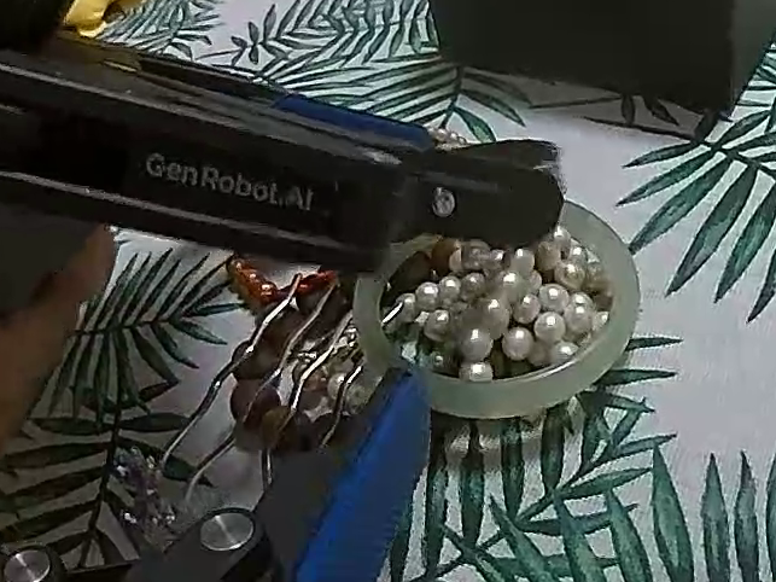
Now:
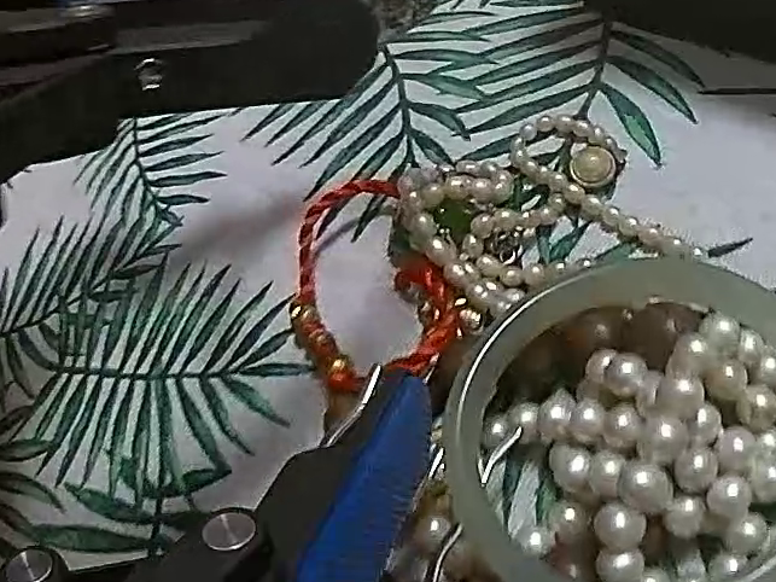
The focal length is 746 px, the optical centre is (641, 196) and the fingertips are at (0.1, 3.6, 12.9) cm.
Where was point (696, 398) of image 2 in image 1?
[527, 270]
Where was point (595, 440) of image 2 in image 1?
[455, 300]
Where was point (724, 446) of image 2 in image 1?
[545, 294]
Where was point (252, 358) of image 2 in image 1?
[196, 304]
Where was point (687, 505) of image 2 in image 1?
[519, 333]
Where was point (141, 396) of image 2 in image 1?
[101, 344]
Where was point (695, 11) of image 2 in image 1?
[524, 50]
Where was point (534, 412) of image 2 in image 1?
[413, 295]
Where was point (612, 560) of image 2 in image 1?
[469, 368]
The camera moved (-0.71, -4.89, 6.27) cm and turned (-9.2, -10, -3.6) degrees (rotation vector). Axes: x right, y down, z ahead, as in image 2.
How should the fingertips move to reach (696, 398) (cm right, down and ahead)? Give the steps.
Match in image 1: (527, 270)
Lens distortion: small
With the camera's turn undone = (527, 270) rotated by (9.2, 10, 3.6) degrees = (658, 146)
Parallax in y = 146 - 398 = -252 px
Pixels from centre = 146 - 196 = -50 px
Depth = (focal length * move down - pixels from centre * move ahead) / parallax = (746 * (-4.89) - (-50) * 6.27) / (-252) = (-3647.94 - (-313.5)) / (-252) = -3334.44 / (-252) = 13.2 cm
Right of the camera = (x - centre x) * depth / focal length = (696 - 641) * 13.2 / 746 = 1.0 cm
Down from the camera = (y - centre y) * depth / focal length = (398 - 196) * 13.2 / 746 = 3.6 cm
Offset = (right, down, depth) - fingertips = (1.0, 3.6, 13.2) - (0.1, 3.6, 12.9) = (0.9, 0.0, 0.3) cm
Would the fingertips close on that exact spot? yes
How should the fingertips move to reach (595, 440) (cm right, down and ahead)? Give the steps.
Match in image 1: (455, 300)
Lens distortion: small
With the camera's turn undone = (455, 300) rotated by (9.2, 10, 3.6) degrees = (588, 171)
Parallax in y = 171 - 440 = -269 px
Pixels from centre = 171 - 196 = -25 px
Depth = (focal length * move down - pixels from centre * move ahead) / parallax = (746 * (-4.89) - (-25) * 6.27) / (-269) = (-3647.94 - (-156.75)) / (-269) = -3491.19 / (-269) = 13.0 cm
Right of the camera = (x - centre x) * depth / focal length = (595 - 641) * 13.0 / 746 = -0.8 cm
Down from the camera = (y - centre y) * depth / focal length = (440 - 196) * 13.0 / 746 = 4.3 cm
Offset = (right, down, depth) - fingertips = (-0.8, 4.3, 13.0) - (0.1, 3.6, 12.9) = (-0.9, 0.7, 0.1) cm
Would the fingertips close on that exact spot? yes
